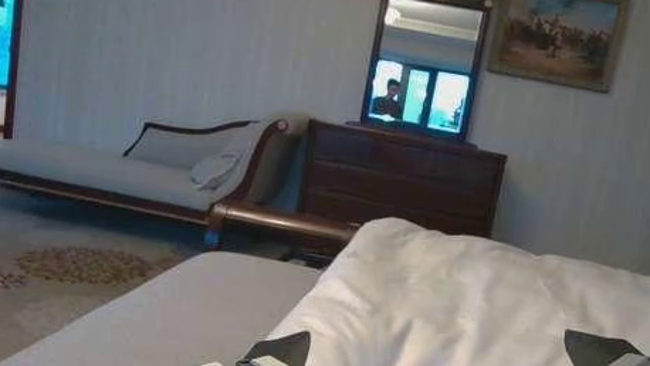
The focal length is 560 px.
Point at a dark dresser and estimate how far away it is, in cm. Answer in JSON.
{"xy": [366, 172], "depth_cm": 327.5}
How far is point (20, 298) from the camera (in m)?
2.173
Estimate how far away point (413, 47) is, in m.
3.598
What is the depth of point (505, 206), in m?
3.742
